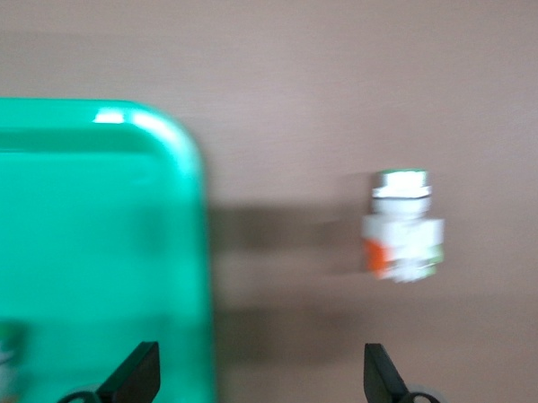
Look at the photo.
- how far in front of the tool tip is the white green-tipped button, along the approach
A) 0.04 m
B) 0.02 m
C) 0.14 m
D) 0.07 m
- A
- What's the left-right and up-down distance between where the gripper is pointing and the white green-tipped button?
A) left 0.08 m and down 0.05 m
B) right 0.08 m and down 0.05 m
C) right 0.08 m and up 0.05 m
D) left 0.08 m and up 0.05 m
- C
